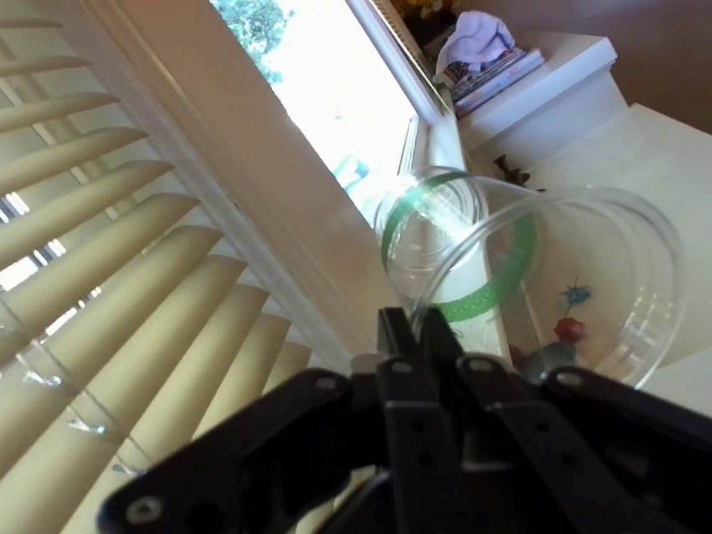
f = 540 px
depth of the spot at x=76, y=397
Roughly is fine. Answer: 15 centimeters
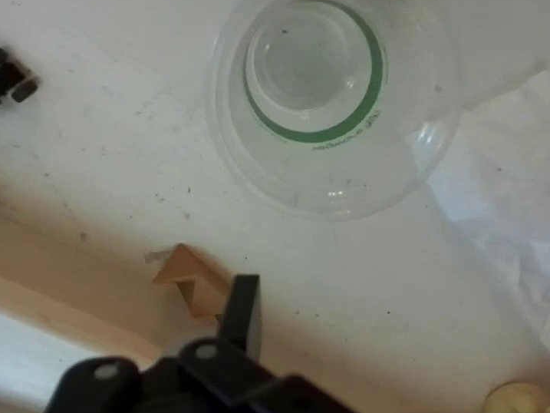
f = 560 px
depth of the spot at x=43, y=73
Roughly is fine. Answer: 30 centimeters
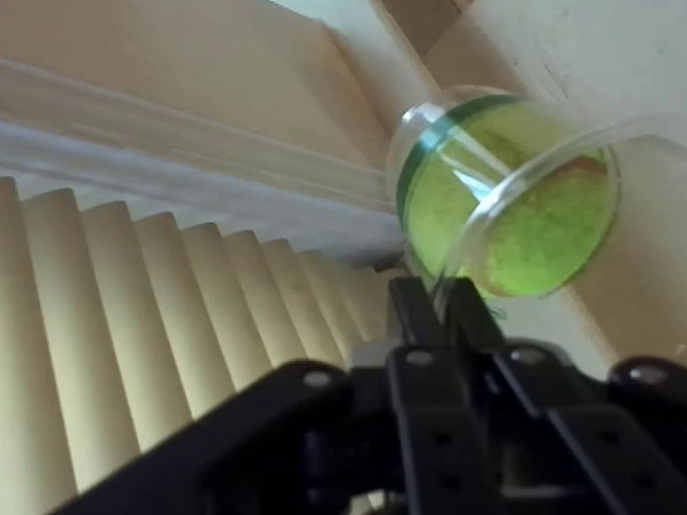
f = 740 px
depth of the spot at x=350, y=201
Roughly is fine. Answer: 34 centimeters
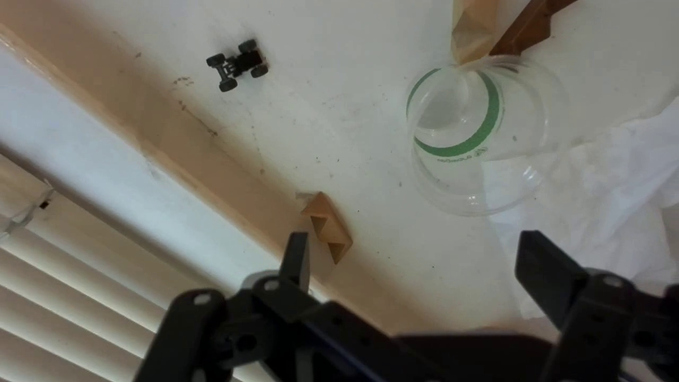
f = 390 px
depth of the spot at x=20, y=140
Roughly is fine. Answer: 24 centimeters
